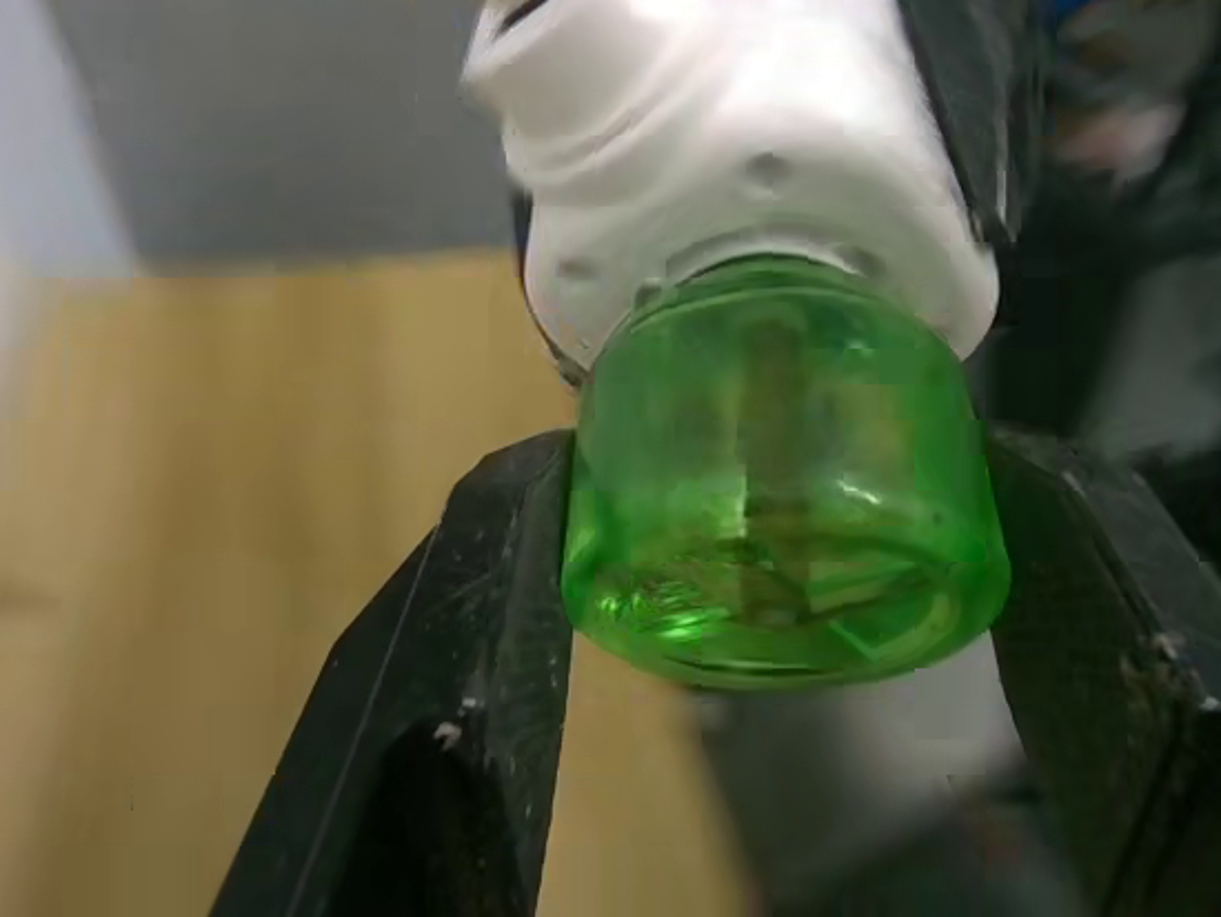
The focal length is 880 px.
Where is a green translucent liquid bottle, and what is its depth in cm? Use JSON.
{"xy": [782, 518], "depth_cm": 7.1}
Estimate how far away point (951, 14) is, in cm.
9.9
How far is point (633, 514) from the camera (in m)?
0.074
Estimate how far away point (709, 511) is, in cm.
7.2
